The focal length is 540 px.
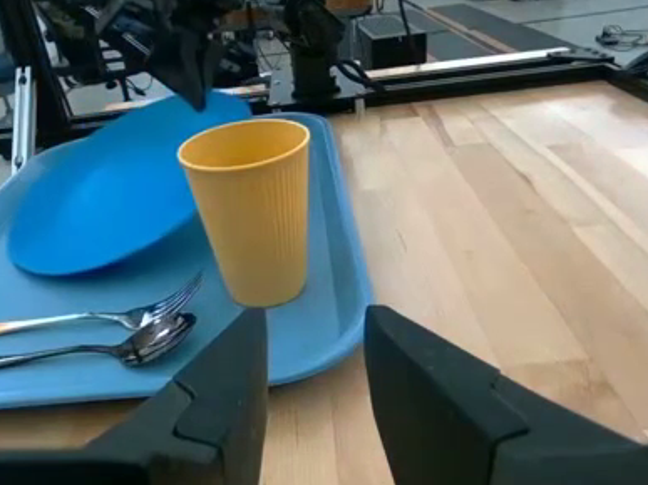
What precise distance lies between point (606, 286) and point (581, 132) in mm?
278

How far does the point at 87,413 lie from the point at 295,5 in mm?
519

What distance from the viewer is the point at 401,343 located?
8.7 centimetres

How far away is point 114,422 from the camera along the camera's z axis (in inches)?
11.17

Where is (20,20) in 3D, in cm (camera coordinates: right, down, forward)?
(-40.2, -29.5, 68.1)

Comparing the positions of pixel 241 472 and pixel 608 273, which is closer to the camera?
pixel 241 472

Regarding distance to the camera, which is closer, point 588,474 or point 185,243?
point 588,474

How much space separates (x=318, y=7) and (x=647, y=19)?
428.1 cm

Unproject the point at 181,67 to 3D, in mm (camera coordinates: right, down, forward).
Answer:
(-142, -174, 530)

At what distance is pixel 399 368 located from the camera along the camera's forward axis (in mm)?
86

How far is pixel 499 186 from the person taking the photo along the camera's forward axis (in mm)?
490

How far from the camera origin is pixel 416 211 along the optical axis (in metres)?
0.46

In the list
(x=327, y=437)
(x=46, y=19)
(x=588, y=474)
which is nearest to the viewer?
(x=588, y=474)

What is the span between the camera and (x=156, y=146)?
0.56m

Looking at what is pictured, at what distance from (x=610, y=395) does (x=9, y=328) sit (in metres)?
0.36

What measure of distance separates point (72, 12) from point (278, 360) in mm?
606

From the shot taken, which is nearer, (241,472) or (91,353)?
(241,472)

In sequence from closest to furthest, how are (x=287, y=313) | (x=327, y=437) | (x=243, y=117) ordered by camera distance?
(x=327, y=437) → (x=287, y=313) → (x=243, y=117)

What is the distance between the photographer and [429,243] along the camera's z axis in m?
0.42

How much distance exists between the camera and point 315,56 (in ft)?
2.25

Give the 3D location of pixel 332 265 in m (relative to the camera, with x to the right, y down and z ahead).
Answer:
(0.005, 0.016, 0.398)

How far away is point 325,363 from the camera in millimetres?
285

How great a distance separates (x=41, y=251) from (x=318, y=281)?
0.787ft
